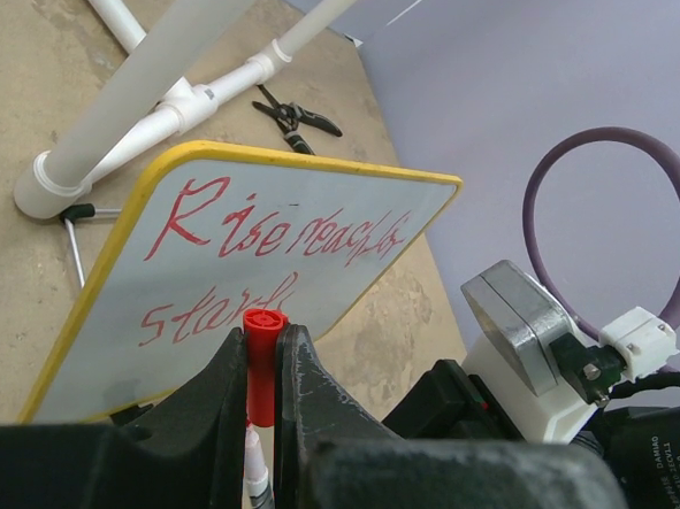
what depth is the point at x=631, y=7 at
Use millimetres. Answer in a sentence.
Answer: The point at x=631, y=7 appears at a camera distance of 749 mm.
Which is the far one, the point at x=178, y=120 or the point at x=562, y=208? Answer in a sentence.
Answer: Of the two, the point at x=178, y=120 and the point at x=562, y=208, the farther is the point at x=562, y=208.
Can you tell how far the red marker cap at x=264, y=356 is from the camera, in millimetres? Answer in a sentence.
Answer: The distance from the camera to the red marker cap at x=264, y=356 is 129 mm.
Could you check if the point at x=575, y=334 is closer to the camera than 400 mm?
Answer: yes
